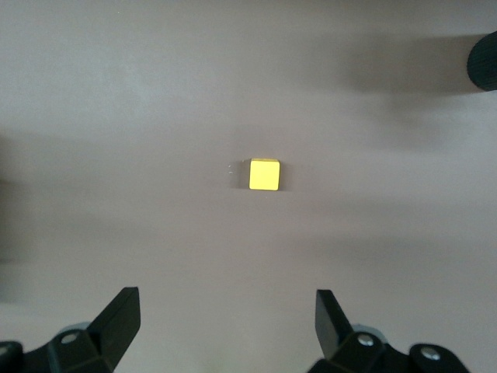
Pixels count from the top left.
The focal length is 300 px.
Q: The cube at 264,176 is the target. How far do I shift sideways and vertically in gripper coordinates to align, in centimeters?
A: right 3.8 cm, then up 3.9 cm
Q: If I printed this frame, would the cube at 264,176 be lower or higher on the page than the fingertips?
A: higher
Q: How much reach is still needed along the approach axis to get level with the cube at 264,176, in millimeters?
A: about 350 mm
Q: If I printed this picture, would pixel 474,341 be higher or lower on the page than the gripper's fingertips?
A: lower
